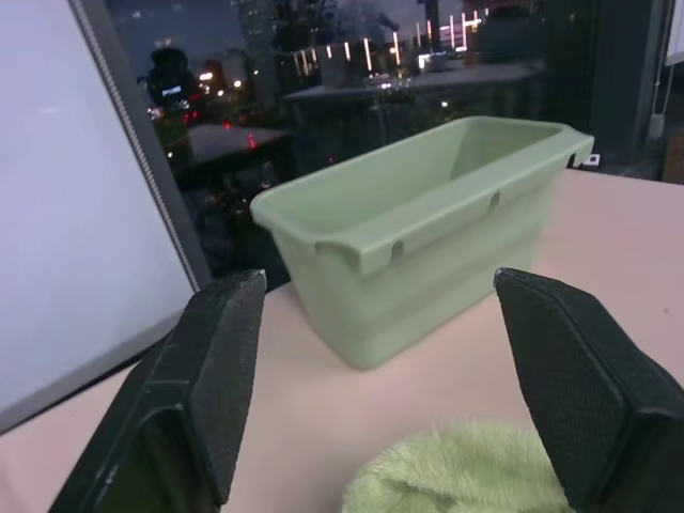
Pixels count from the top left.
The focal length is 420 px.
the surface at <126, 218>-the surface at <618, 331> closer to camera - The surface at <618, 331>.
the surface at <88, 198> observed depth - 0.48m.
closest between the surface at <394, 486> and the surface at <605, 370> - The surface at <605, 370>.
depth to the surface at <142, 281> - 0.53m.
